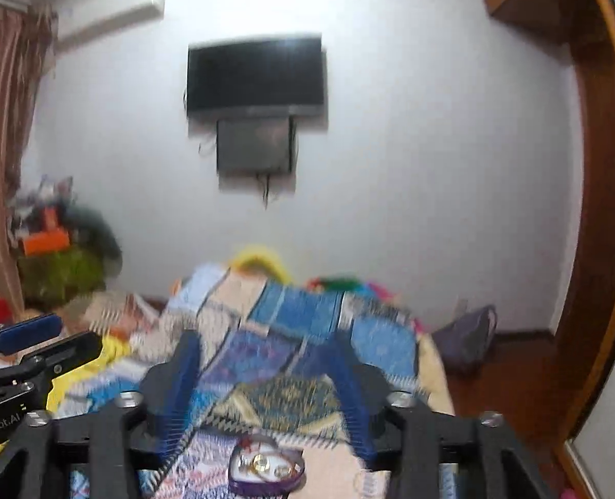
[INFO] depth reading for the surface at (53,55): 1.45 m
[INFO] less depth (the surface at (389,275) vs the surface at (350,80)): the surface at (350,80)
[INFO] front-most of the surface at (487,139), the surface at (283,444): the surface at (283,444)
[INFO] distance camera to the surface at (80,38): 1.41 m
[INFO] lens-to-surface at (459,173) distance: 1.57 m
